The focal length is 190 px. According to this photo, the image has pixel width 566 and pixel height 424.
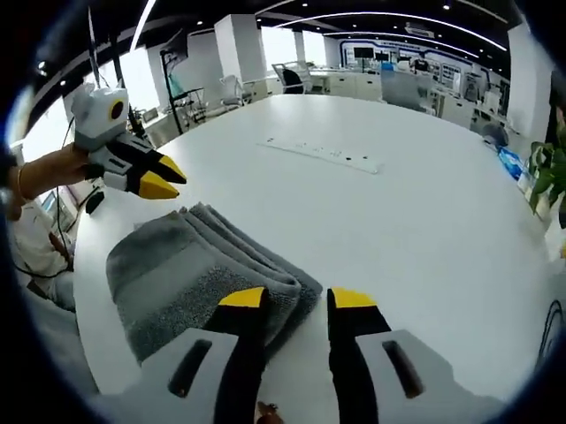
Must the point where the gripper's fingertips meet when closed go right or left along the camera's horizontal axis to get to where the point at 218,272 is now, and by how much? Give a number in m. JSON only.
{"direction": "left", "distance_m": 0.076}

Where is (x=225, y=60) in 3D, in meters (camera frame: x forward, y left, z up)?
(3.154, 1.520, 3.400)

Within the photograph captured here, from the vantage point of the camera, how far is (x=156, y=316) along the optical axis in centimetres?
11.0

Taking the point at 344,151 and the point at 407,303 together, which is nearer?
the point at 407,303

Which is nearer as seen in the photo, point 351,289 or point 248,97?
point 351,289

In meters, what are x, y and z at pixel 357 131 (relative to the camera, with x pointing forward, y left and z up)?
(0.421, -0.165, 0.189)

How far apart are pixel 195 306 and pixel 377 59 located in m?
6.40

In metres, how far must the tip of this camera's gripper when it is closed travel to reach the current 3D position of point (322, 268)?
0.05

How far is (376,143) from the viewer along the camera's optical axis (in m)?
0.36

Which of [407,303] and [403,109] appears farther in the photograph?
[403,109]

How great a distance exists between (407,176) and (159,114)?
3307mm

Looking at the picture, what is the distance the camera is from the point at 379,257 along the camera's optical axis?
0.18m

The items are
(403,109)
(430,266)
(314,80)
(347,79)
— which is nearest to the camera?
(430,266)

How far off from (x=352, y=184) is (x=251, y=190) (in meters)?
0.15

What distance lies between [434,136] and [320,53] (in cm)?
664.6

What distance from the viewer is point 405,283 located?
0.493 ft

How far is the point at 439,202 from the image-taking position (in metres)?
0.22

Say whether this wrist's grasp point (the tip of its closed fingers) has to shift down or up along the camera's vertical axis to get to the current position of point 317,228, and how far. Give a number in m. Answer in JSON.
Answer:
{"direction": "up", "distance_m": 0.030}

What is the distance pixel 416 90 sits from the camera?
144.2 centimetres

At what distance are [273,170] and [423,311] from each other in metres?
0.30

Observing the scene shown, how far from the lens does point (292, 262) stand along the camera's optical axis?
0.613ft

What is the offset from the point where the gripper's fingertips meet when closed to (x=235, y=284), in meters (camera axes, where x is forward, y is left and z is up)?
(0.015, 0.058, -0.010)

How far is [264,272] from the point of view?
15.3 centimetres

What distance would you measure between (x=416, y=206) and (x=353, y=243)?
11.7cm

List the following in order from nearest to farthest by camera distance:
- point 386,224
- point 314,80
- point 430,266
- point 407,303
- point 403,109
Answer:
point 407,303
point 430,266
point 386,224
point 403,109
point 314,80

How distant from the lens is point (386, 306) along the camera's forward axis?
5.43 inches

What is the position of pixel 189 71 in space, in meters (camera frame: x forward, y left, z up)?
(3.117, 2.455, 3.280)
